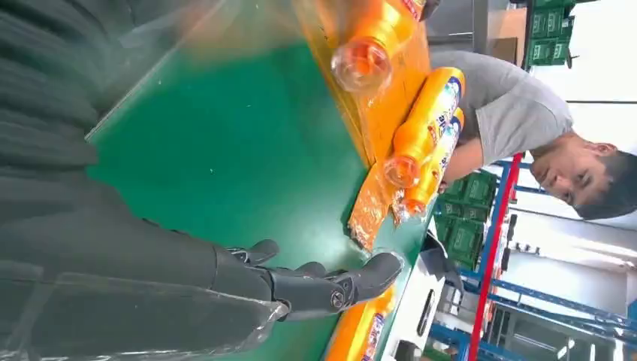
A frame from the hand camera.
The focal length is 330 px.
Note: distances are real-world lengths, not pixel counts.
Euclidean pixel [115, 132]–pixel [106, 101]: 2.0 cm.
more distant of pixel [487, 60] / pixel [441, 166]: Pixel [487, 60].
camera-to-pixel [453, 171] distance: 85.0 cm.
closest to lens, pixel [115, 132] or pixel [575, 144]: Pixel [115, 132].
